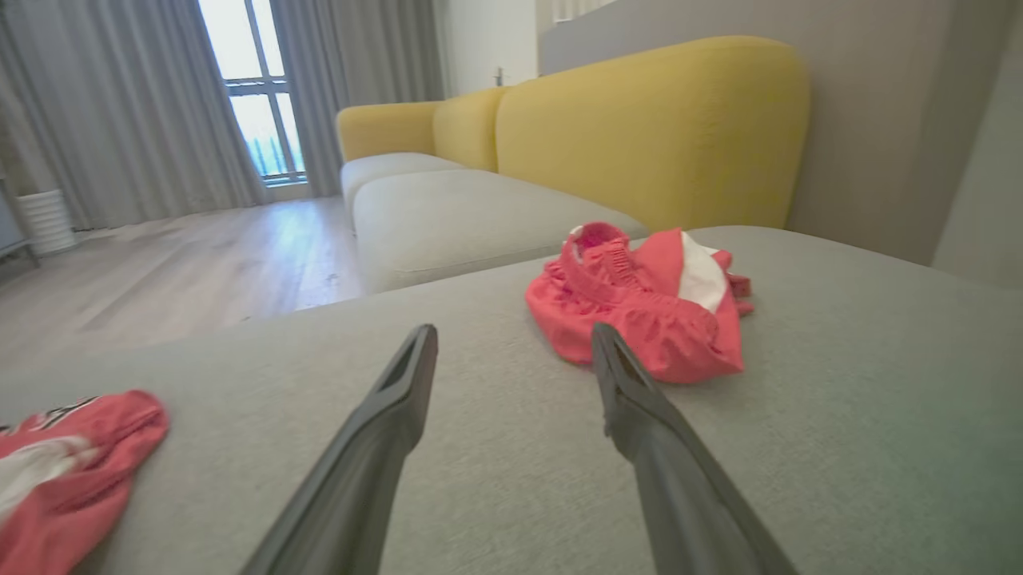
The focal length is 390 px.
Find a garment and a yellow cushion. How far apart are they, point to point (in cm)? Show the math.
Garment: pixel (680, 326), depth ≈ 24.7 cm
Yellow cushion: pixel (463, 118), depth ≈ 195.9 cm
Difference across the image ≈ 101.6 cm
Depth difference = 195.9 − 24.7 = 171.2 cm
Straight-line distance = √(difference across the image² + depth difference²) = √(101.6² + 171.2²) = 199.1 cm
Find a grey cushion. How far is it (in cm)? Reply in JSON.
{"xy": [861, 432], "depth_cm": 23.0}
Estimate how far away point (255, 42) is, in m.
2.982
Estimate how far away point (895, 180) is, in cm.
69.0
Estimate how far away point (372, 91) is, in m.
3.265
